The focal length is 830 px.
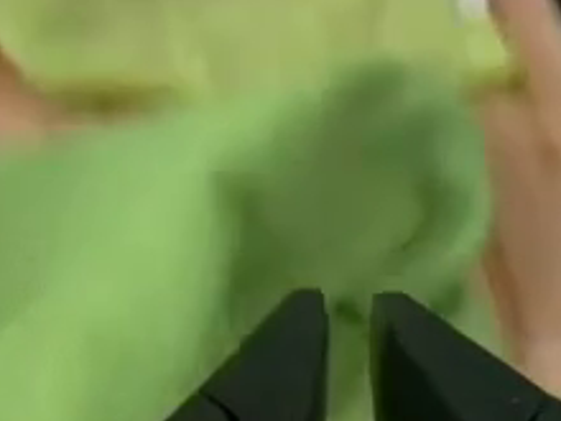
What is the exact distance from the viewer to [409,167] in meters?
0.272

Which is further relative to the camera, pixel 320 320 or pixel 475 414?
pixel 320 320

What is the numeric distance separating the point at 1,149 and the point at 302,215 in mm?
110

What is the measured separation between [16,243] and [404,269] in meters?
0.126

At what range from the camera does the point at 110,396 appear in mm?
188

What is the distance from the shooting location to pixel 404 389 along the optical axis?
0.085m

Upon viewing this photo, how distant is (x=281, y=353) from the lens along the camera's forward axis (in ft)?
0.277

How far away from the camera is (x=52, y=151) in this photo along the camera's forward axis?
28.0 centimetres

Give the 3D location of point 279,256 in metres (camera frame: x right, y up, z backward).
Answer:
(0.000, -0.013, -0.237)

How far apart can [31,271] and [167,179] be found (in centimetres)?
6.3

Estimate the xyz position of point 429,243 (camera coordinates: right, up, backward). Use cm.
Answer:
(5.0, -1.1, -27.5)

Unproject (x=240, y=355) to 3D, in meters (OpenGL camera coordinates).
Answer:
(-0.004, -0.015, -0.084)

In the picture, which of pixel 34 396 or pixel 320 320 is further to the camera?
pixel 34 396

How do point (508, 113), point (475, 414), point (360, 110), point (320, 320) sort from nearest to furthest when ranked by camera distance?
point (475, 414) < point (320, 320) < point (360, 110) < point (508, 113)

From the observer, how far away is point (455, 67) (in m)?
0.357

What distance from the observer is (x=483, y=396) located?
0.245 ft

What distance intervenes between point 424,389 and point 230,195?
0.472 feet

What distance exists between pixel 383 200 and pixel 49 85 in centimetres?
12.9

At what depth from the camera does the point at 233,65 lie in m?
0.327

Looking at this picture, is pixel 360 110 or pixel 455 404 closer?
pixel 455 404

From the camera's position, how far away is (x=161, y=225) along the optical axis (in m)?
0.214

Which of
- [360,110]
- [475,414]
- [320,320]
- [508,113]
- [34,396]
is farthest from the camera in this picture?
[508,113]

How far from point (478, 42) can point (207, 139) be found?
0.615ft
